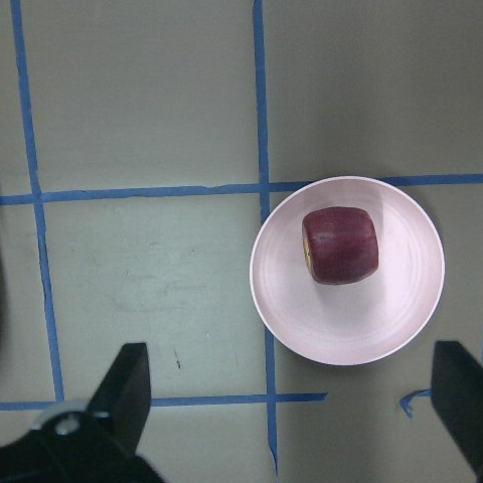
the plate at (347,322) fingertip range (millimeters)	354
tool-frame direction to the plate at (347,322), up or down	down
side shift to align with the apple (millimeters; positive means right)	+56
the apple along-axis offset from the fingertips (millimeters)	248
